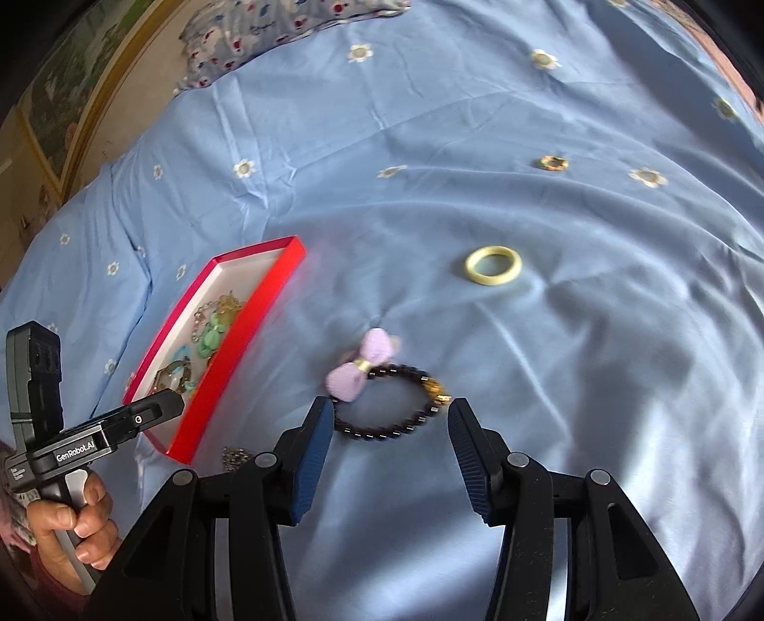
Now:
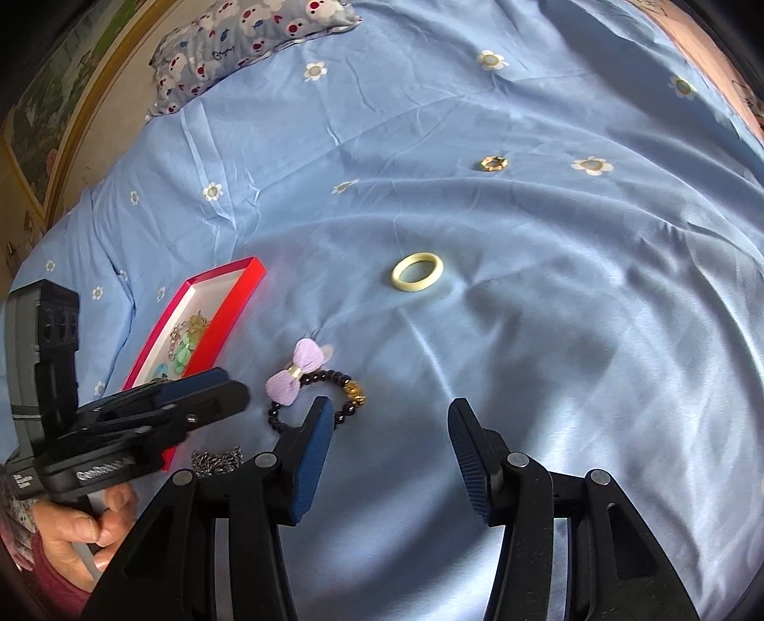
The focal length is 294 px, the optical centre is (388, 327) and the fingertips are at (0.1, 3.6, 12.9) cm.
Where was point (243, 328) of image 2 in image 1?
[283, 313]
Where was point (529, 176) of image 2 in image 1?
[592, 180]
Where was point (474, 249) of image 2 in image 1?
[552, 248]
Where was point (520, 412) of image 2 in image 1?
[615, 416]
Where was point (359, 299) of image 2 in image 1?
[427, 289]
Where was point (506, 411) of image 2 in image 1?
[599, 414]
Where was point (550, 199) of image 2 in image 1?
[622, 207]
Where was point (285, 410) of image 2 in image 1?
[346, 407]
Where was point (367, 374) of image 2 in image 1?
[449, 371]
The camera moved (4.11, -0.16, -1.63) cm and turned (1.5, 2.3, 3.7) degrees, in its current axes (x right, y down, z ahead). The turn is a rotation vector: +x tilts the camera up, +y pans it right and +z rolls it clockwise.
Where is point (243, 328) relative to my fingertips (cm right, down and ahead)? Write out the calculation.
Match in image 1: (283, 313)
Lens distortion: too large to triangulate
Estimated depth ≈ 29.4 cm
Right of the camera ≈ -15.9 cm
Down from the camera ≈ 0.2 cm
From the fingertips = (right, down, depth) − fingertips = (-15.9, 0.2, 29.4) − (0.1, 3.6, 12.9) = (-16.0, -3.4, 16.5) cm
Between the fingers? no
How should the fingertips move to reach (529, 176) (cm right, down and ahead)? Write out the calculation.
Match in image 1: (592, 180)
Lens distortion: too large to triangulate
Estimated depth ≈ 23.2 cm
Right of the camera ≈ 13.6 cm
Down from the camera ≈ -14.6 cm
From the fingertips = (right, down, depth) − fingertips = (13.6, -14.6, 23.2) − (0.1, 3.6, 12.9) = (13.5, -18.2, 10.3) cm
Between the fingers? no
